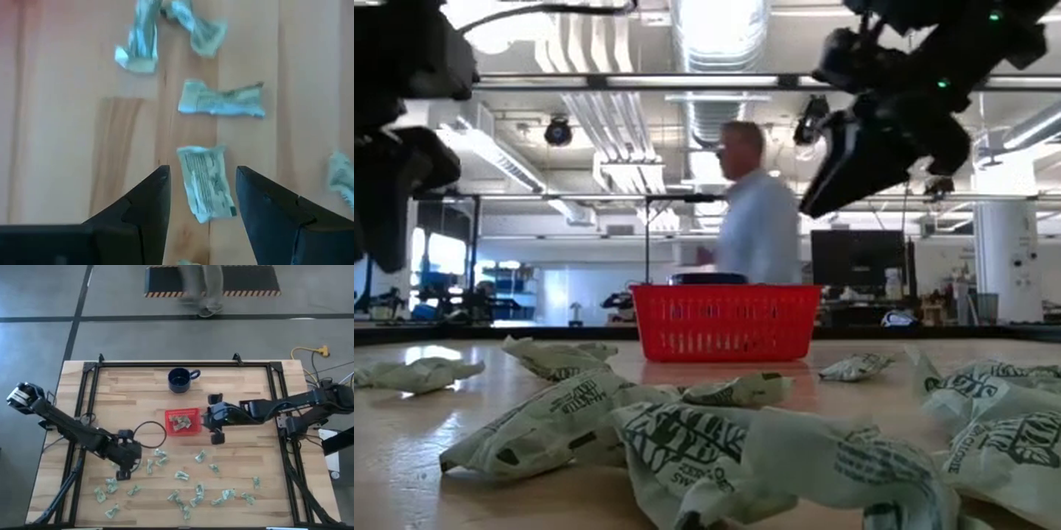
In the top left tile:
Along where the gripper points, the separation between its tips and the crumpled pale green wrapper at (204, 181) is 0.046 m.
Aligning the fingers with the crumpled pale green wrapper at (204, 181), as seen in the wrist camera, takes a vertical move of 0.031 m down.
